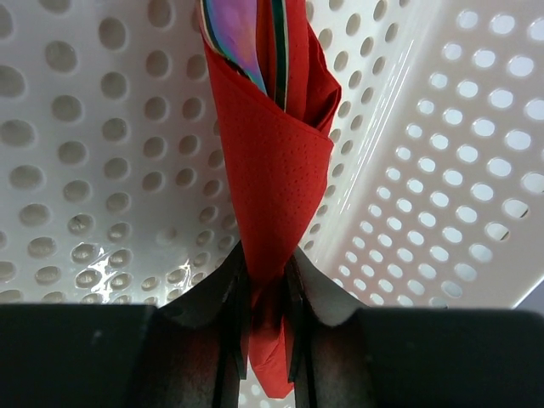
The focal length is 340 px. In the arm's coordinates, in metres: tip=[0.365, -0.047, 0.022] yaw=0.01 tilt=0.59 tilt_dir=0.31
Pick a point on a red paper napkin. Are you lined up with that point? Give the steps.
Red paper napkin: pixel (276, 150)
Going straight down, the gripper lands at: (252, 231)
Gap right in the picture ≈ -0.011 m (measured in the arm's xy plane; from this camera angle, the point appears right of the landing spot)
Gap up in the picture ≈ 0.067 m
Picture right, in the arm's axes = (cos(yaw), sin(yaw)) = (cos(0.01), sin(0.01)) = (1.000, 0.010)
Picture up, in the arm's axes = (-sin(yaw), cos(yaw)) = (-0.010, 1.000)
Move = gap right · picture right + gap up · picture up = -0.011 · (1.000, 0.010) + 0.067 · (-0.010, 1.000) = (-0.012, 0.067) m
New position = tip + move = (0.365, -0.047) + (-0.012, 0.067) = (0.353, 0.020) m
Distance to move = √((-0.012)² + 0.067²) = 0.068 m
Lined up (within 0.02 m)? 0.068 ≥ 0.02, so no
